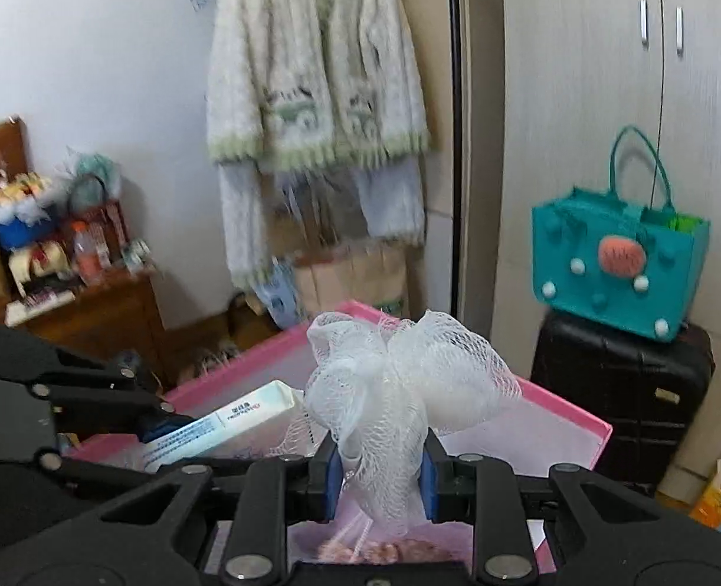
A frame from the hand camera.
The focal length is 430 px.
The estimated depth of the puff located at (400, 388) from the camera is 12.4 cm.
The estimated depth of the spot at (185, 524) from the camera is 6.5 cm.
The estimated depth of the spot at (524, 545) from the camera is 5.7 cm.
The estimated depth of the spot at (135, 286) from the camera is 112.0 cm.
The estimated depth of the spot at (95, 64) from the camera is 110.9 cm.
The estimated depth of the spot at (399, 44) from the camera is 99.4 cm.
